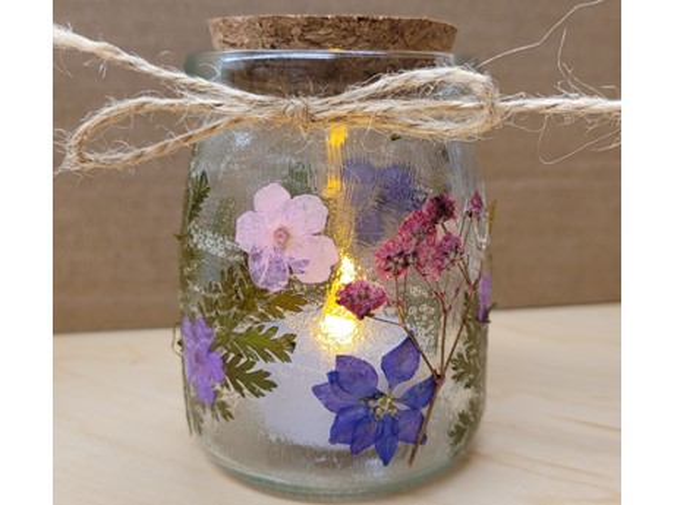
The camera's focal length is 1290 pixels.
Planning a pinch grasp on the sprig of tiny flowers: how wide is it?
3.1 cm

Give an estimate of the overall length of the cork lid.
6.2 cm

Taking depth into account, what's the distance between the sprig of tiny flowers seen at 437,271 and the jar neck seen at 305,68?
6.4 cm

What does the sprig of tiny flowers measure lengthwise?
7.2 cm

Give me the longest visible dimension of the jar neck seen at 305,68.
6.7 cm

